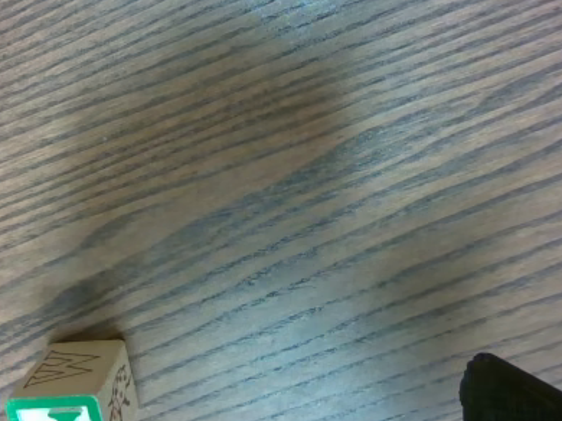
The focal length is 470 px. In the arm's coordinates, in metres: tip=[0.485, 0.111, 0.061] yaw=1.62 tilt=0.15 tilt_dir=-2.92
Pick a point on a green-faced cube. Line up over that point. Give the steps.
Green-faced cube: pixel (72, 405)
Going straight down, the gripper lands at: (245, 255)
Error right in the image ≈ -0.051 m
Error up in the image ≈ -0.038 m
Image right, in the arm's axes = (cos(yaw), sin(yaw)) = (cos(1.62), sin(1.62)) = (-0.049, 0.999)
Image up, in the arm's axes = (-sin(yaw), cos(yaw)) = (-0.999, -0.049)
Move = error right × image right + error up × image up = -0.051 × (-0.049, 0.999) + (-0.038) × (-0.999, -0.049) = (0.040, -0.049) m
Goal = tip + move = (0.485, 0.111) + (0.040, -0.049) = (0.525, 0.062) m
Distance to move = √(0.040² + (-0.049)²) = 0.063 m
Lined up before moving (within 0.02 m)? 0.063 ≥ 0.02, so no
